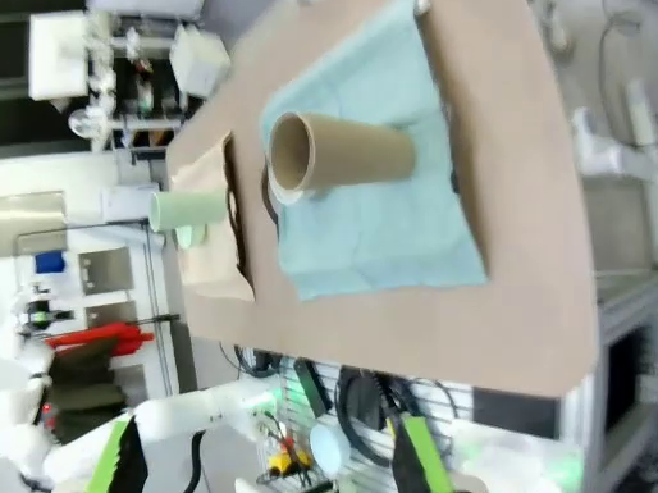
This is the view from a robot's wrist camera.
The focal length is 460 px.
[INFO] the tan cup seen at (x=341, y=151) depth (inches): 17.8
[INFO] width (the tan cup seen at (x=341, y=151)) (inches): 2.7
